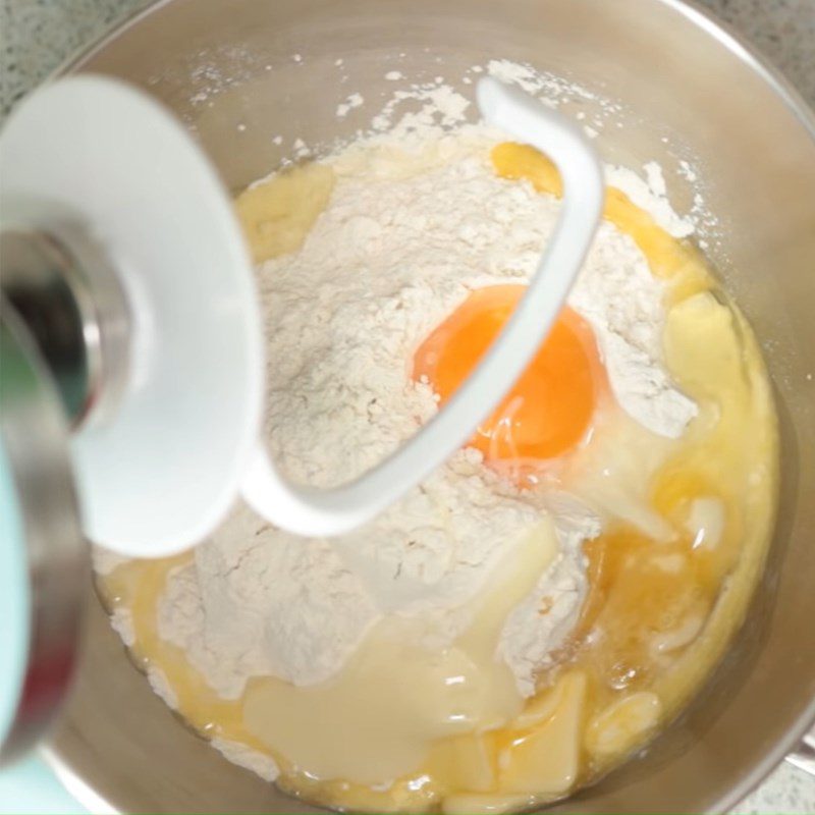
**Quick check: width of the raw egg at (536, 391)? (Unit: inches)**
Best guess: 2 inches.

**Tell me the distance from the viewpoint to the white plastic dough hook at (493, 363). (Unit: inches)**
It's about 11 inches away.

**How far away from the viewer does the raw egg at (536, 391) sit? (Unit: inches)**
It's 15 inches away.

